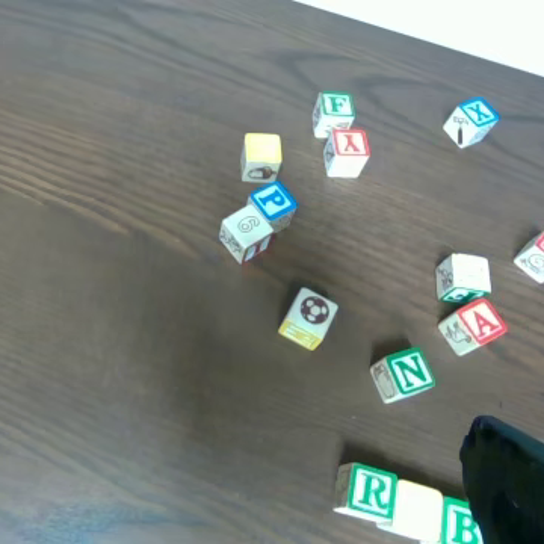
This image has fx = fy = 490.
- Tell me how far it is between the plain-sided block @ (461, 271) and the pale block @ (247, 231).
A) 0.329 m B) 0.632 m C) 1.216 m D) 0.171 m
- D
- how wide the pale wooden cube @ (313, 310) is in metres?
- 0.029 m
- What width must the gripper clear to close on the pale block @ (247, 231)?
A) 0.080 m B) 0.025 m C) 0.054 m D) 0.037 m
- D
